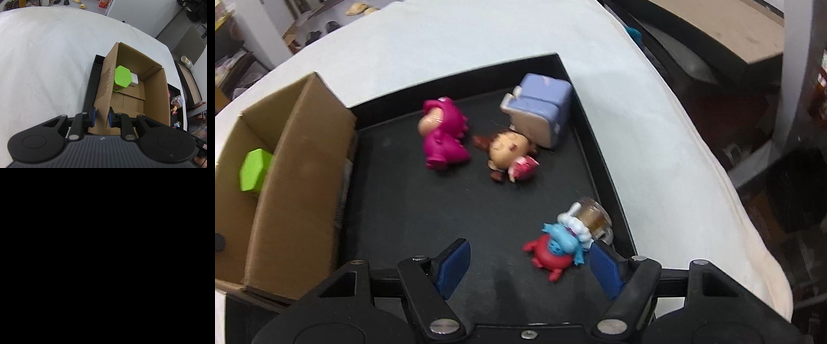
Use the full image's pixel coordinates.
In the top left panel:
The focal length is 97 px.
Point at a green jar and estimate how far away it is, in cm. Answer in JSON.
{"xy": [122, 78], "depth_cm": 20.3}
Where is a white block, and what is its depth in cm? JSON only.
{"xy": [134, 78], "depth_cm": 26.0}
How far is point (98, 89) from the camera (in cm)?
20.4
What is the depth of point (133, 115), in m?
0.23
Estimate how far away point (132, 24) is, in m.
1.22
